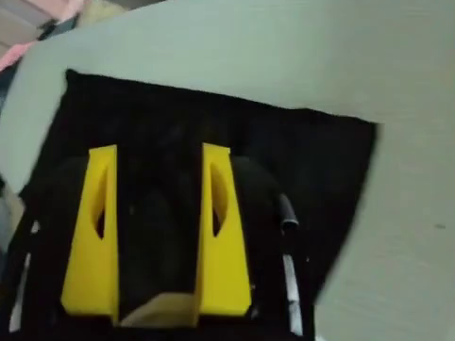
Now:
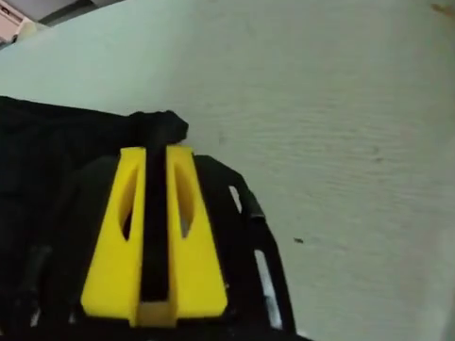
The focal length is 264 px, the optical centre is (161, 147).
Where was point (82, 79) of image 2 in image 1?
[218, 60]
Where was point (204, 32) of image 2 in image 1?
[360, 27]
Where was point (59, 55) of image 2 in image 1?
[177, 32]
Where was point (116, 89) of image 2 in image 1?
[268, 73]
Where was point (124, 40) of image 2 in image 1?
[265, 23]
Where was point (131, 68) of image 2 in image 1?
[283, 53]
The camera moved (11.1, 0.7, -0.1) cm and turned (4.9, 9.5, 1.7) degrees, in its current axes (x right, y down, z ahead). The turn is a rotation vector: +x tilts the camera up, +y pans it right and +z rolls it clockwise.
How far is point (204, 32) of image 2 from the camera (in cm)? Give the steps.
Match in image 1: (360, 27)
Lens distortion: too large to triangulate
Estimated depth ≈ 23.5 cm
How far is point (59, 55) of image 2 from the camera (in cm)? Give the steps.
Match in image 1: (177, 32)
Lens distortion: too large to triangulate
Estimated depth ≈ 37.2 cm
